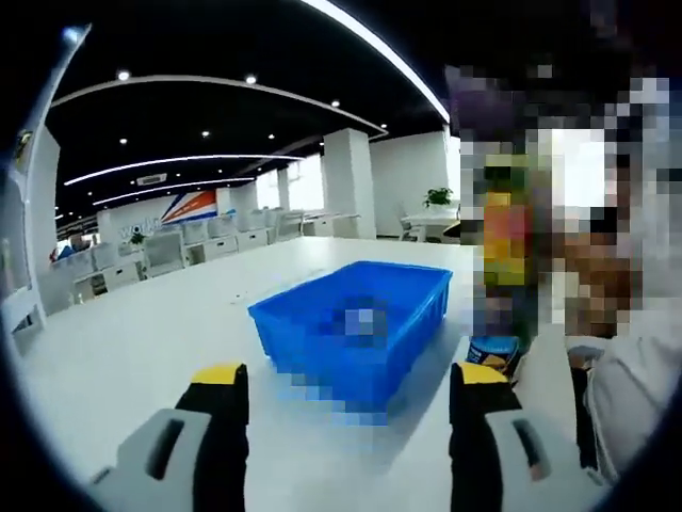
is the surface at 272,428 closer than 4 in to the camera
Nope

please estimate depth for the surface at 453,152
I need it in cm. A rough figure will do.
The camera is separated from the surface at 453,152 by 397 cm.

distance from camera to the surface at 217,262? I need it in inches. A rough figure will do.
From where the picture was taken, the surface at 217,262 is about 33 in away.

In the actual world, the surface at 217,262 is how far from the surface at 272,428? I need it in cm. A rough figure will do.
The actual distance between the surface at 217,262 and the surface at 272,428 is close to 86 cm.

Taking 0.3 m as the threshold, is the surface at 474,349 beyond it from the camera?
Nope

